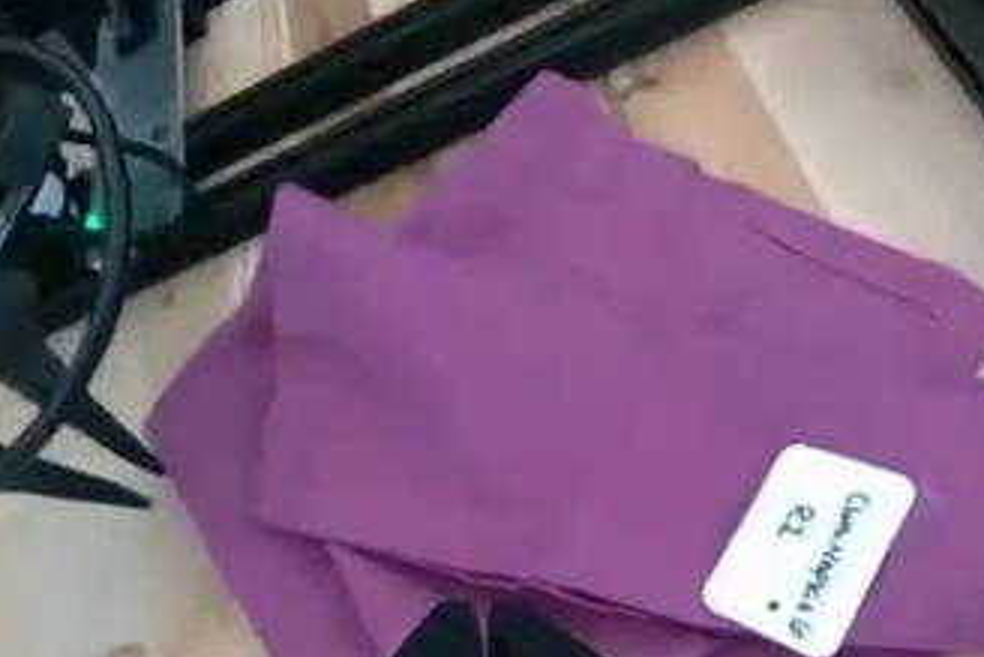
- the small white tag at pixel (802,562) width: 3.5 centimetres
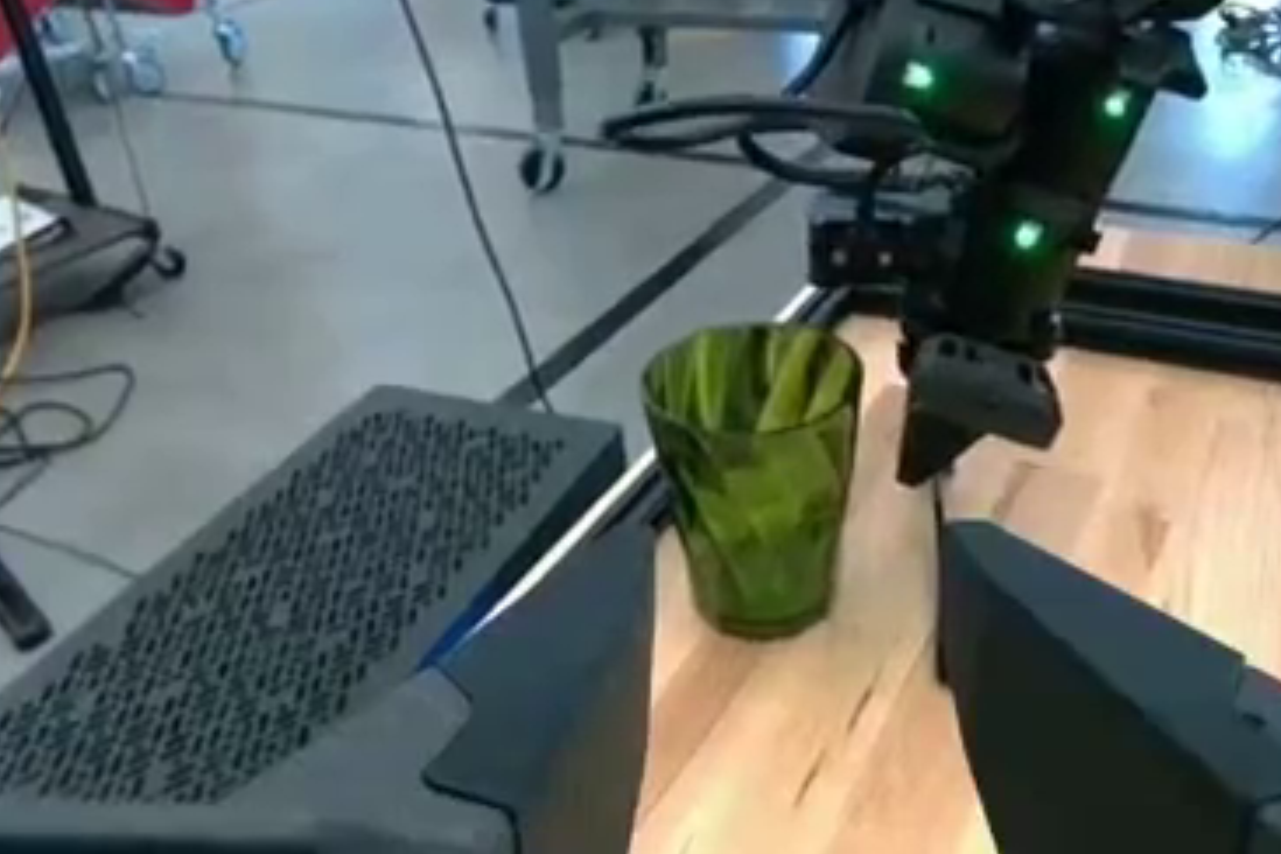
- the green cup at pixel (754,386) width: 7.2 centimetres
